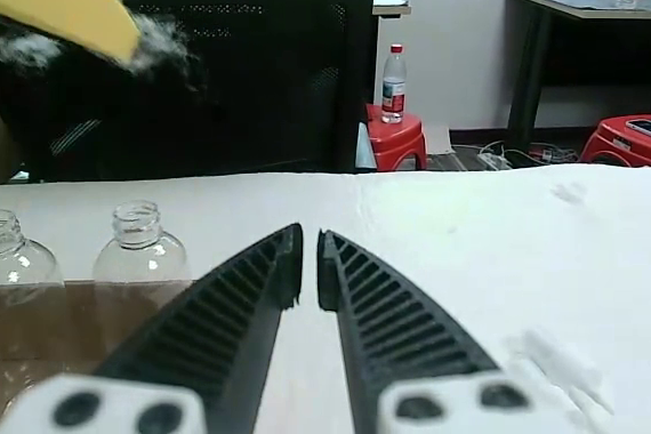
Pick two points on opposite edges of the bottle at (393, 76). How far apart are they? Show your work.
True span ~ 21.8 cm
Edge pixels: (392, 123), (395, 45)
Apparent span = sqrt((395 - 392)**2 + (123 - 45)**2) = 78 px
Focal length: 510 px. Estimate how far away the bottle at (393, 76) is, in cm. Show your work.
Depth = focal length * true span / apparent span = 510 * 21.8 / 78 = 142.5 cm
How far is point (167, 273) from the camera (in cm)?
22.3
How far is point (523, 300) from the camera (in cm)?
34.0
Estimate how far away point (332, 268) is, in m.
0.127
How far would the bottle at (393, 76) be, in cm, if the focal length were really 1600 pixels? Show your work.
Depth = focal length * true span / apparent span = 1600 * 21.8 / 78 = 447.2 cm
